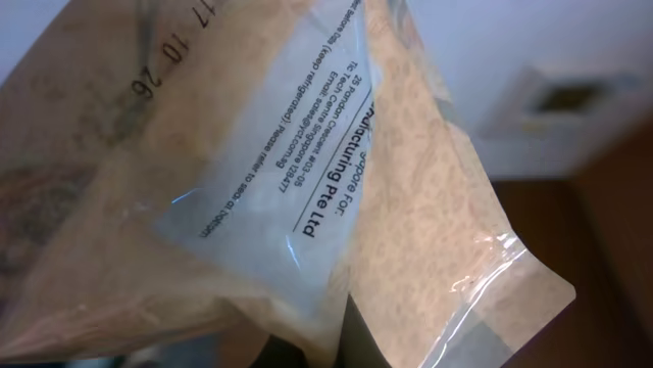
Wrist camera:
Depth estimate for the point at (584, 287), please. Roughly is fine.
Approximately 51 cm
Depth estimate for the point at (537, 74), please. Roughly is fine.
Approximately 37 cm
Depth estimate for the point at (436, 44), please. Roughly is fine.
Approximately 32 cm
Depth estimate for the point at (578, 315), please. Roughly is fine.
Approximately 49 cm
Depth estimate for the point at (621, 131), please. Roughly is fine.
Approximately 49 cm
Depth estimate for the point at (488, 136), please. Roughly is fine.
Approximately 47 cm
